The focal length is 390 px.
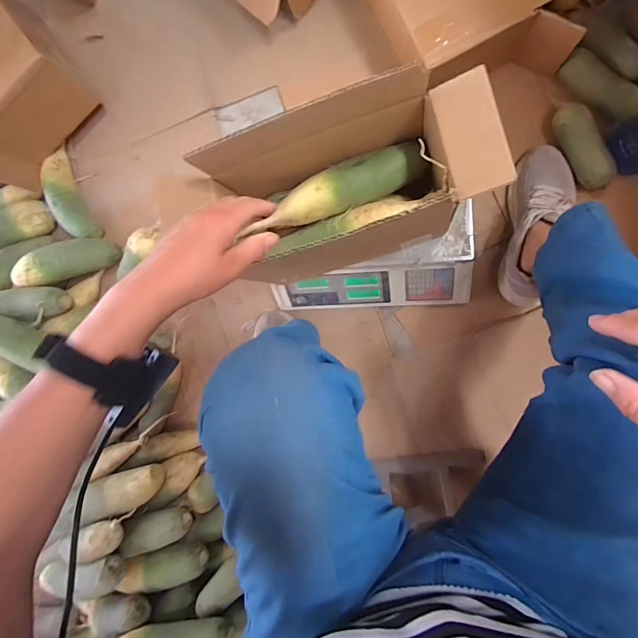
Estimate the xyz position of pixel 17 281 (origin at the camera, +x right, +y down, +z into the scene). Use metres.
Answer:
(-0.522, -0.071, 0.727)

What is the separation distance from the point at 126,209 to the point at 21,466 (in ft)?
2.04

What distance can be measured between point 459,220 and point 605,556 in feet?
1.38

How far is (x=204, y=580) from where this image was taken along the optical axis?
0.72 metres

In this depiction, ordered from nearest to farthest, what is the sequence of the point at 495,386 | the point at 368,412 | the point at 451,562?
1. the point at 451,562
2. the point at 495,386
3. the point at 368,412

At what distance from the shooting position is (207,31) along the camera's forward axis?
0.70 metres

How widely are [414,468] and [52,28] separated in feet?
3.50

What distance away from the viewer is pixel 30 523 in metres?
0.28

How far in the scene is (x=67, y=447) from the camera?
28.6cm

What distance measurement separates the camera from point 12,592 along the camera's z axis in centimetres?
27.1

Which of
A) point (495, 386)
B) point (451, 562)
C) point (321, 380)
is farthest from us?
point (495, 386)

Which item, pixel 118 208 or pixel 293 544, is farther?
pixel 118 208

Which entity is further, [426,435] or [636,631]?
[426,435]

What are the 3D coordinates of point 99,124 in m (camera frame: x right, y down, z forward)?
(-0.423, -0.383, 0.772)

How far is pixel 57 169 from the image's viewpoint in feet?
2.45

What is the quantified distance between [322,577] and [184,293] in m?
0.25

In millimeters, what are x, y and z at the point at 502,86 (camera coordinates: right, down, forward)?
(319, -402, 624)

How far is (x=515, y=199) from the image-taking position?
2.032 feet

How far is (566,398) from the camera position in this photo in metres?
0.31

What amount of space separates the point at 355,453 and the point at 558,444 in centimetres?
16.7

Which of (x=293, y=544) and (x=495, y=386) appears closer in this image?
(x=293, y=544)

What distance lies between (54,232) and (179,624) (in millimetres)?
721

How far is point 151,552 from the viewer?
0.73 m
